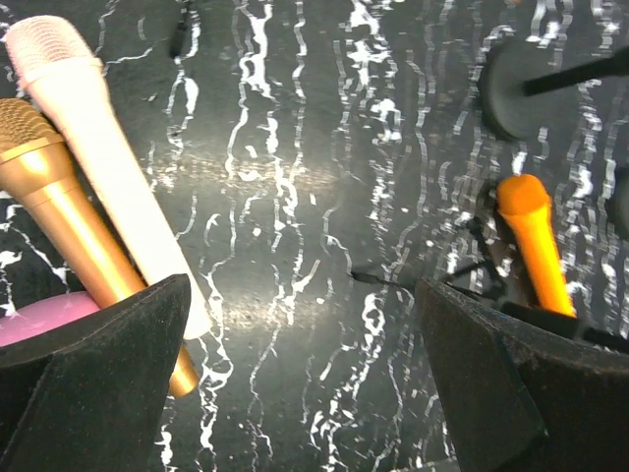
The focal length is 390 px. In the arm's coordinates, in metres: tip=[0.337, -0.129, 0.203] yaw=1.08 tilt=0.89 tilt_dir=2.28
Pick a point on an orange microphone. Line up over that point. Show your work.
Orange microphone: at (523, 197)
Going straight down, the gripper lands at: (212, 246)
Error right in the image ≈ 0.314 m
Error up in the image ≈ 0.047 m
Image right, in the arm's axes = (cos(yaw), sin(yaw)) = (cos(1.08), sin(1.08)) = (0.471, 0.882)
Image up, in the arm's axes = (-sin(yaw), cos(yaw)) = (-0.882, 0.471)
Move = error right × image right + error up × image up = 0.314 × (0.471, 0.882) + 0.047 × (-0.882, 0.471) = (0.106, 0.299) m
Goal = tip + move = (0.337, -0.129) + (0.106, 0.299) = (0.443, 0.170) m
Length of the move = √(0.106² + 0.299²) = 0.317 m
Already lined up (within 0.02 m)? 0.317 ≥ 0.02, so no
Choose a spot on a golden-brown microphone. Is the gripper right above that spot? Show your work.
Golden-brown microphone: at (37, 176)
Going straight down, the gripper lands at: (212, 246)
Error right in the image ≈ -0.113 m
Error up in the image ≈ 0.050 m
Image right, in the arm's axes = (cos(yaw), sin(yaw)) = (cos(1.08), sin(1.08)) = (0.471, 0.882)
Image up, in the arm's axes = (-sin(yaw), cos(yaw)) = (-0.882, 0.471)
Move = error right × image right + error up × image up = -0.113 × (0.471, 0.882) + 0.050 × (-0.882, 0.471) = (-0.097, -0.076) m
Goal = tip + move = (0.337, -0.129) + (-0.097, -0.076) = (0.240, -0.205) m
Length of the move = √((-0.097)² + (-0.076)²) = 0.123 m
Lined up (within 0.02 m)? 0.123 ≥ 0.02, so no
